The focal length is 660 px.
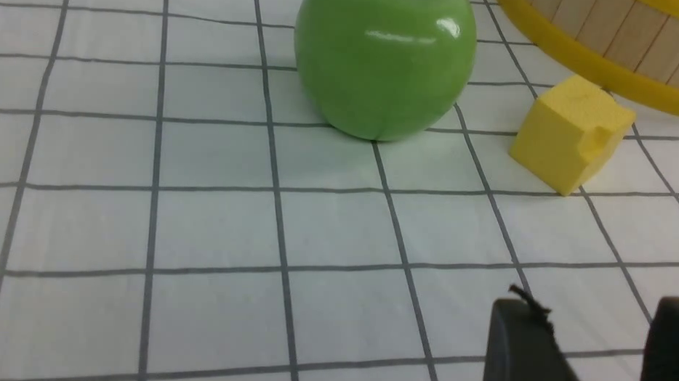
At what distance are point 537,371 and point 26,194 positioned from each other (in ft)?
0.71

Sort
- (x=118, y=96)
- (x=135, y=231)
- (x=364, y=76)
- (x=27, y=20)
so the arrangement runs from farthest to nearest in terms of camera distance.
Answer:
(x=27, y=20) → (x=118, y=96) → (x=364, y=76) → (x=135, y=231)

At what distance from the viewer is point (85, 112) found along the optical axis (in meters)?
0.28

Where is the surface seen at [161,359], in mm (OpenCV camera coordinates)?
(-58, 55, 216)

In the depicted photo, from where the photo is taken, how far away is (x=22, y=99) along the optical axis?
11.14 inches

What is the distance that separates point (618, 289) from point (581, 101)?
86 mm

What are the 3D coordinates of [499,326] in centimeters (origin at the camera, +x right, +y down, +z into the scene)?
(2.6, 2.2, 10.6)

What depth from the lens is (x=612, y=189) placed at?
319 mm

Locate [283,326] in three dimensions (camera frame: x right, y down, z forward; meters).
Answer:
(-0.020, 0.048, 0.233)

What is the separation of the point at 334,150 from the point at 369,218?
0.134 feet

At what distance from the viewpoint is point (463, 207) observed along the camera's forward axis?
0.954 ft

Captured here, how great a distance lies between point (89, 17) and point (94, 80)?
0.05m

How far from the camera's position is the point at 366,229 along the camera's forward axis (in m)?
0.27

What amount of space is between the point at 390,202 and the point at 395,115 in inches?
1.50

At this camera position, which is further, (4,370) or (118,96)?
(118,96)

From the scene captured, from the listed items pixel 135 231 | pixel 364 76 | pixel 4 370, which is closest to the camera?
pixel 4 370

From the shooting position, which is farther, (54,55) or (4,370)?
(54,55)

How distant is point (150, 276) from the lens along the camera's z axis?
0.24 metres

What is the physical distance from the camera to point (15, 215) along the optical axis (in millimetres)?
242

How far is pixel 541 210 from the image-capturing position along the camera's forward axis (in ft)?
0.98

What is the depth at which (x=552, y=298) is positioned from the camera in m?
0.27

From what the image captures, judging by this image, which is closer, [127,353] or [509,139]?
[127,353]

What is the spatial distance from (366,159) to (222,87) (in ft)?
0.26
